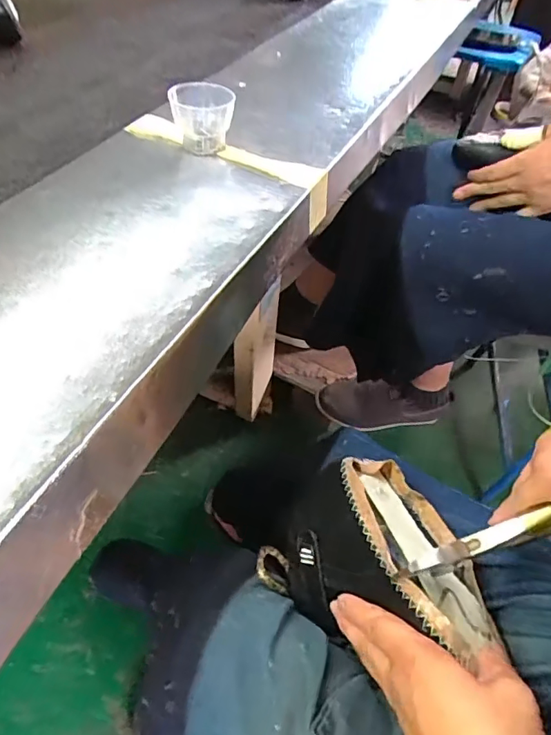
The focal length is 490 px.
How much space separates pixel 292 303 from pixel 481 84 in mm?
1366

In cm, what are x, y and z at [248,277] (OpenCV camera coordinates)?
(-2.3, -7.7, 41.8)

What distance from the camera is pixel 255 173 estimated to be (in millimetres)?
486

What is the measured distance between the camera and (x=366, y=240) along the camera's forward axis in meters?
0.715

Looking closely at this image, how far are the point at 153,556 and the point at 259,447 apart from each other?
1.501ft

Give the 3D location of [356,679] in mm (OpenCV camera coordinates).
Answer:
(62, 238, 374)

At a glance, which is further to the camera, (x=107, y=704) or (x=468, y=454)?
(x=468, y=454)

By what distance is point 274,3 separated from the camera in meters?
0.955

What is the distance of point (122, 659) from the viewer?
797mm

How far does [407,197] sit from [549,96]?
648 millimetres

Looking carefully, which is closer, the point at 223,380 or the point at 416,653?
the point at 416,653

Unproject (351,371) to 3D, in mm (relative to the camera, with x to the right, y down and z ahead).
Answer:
(163, 8, 1058)

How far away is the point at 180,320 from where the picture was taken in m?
0.358

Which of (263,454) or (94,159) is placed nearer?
(94,159)

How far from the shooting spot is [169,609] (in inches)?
15.69

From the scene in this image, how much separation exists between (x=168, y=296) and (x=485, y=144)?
525 mm

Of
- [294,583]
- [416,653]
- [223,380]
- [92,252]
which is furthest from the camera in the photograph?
[223,380]

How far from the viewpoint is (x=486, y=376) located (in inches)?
46.55

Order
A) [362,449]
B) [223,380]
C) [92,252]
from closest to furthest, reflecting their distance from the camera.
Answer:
[92,252], [362,449], [223,380]

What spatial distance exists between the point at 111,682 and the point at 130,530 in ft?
0.778

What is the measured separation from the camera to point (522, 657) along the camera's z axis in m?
0.364

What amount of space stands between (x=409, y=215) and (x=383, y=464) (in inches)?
14.23

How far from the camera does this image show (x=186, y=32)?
804 millimetres
